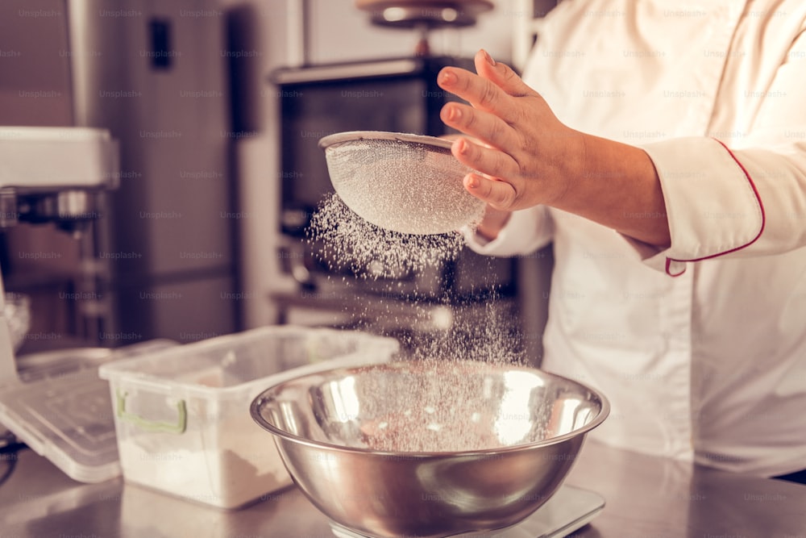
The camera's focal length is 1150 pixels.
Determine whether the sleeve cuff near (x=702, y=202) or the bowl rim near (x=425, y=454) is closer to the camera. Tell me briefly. Going with the bowl rim.
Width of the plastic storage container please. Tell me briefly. Approximately 16.5 cm.
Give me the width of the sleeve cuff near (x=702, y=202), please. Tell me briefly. About 12.9 cm.
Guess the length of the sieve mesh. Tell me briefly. Around 16.0 cm long.
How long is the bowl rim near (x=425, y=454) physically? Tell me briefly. around 29.6 cm
